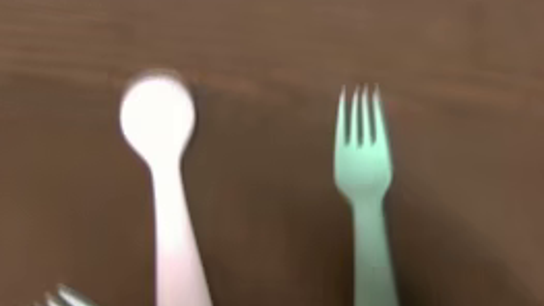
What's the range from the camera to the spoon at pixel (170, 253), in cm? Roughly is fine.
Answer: 29cm
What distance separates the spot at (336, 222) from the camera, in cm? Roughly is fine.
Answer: 29cm
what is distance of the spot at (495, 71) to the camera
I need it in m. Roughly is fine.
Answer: 0.34m
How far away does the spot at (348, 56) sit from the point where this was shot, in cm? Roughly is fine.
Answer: 35cm
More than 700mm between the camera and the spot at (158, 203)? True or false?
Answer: False
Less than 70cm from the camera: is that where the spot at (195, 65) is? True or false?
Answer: True
